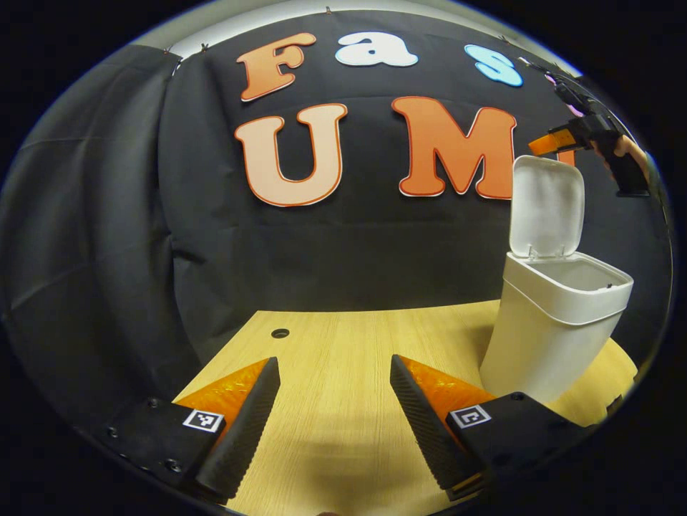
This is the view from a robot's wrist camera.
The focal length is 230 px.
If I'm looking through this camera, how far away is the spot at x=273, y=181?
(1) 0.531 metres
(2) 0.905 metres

1

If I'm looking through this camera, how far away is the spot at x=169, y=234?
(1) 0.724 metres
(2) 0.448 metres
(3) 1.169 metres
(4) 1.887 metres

2

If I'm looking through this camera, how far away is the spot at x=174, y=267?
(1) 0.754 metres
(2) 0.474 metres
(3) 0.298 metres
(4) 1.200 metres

2

